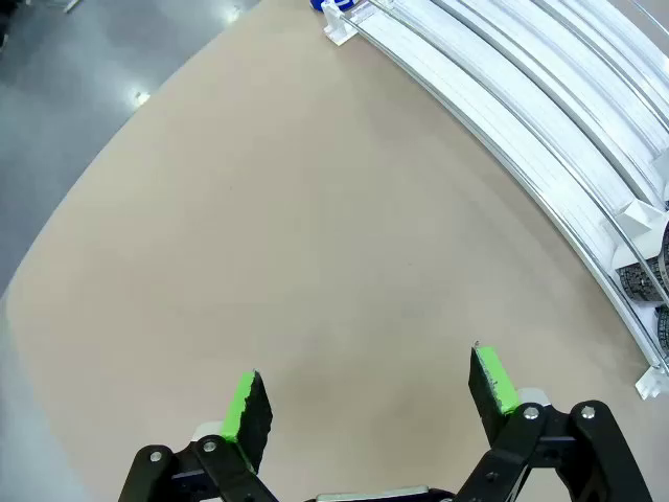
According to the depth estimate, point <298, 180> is 266 mm from the camera.
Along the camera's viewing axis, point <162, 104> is 303 mm out.
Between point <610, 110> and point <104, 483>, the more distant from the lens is point <104, 483>.
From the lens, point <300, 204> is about 264 mm away.
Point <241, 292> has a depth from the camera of 266 mm.
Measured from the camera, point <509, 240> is 232 mm away.
